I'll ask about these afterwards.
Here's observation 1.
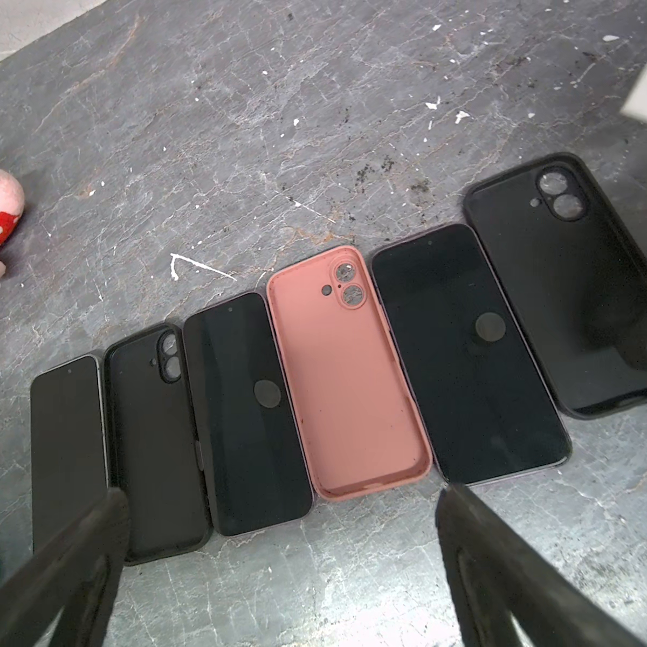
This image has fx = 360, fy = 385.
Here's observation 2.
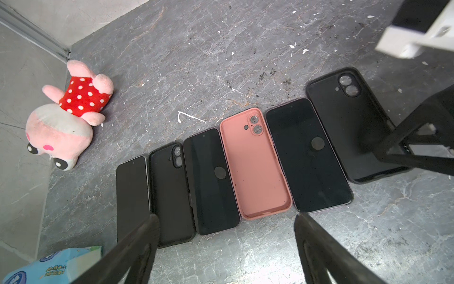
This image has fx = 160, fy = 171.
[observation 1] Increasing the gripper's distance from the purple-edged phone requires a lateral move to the left.
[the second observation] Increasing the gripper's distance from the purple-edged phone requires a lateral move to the left.
